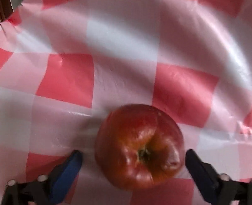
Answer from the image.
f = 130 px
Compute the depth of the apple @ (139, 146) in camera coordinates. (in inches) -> Roughly 2.5 inches
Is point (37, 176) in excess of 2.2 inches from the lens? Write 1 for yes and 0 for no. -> 1
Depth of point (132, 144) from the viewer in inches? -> Roughly 2.5 inches
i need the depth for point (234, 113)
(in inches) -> Roughly 3.8 inches
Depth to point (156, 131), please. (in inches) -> Roughly 2.6 inches
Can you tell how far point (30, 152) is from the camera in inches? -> Roughly 3.2 inches
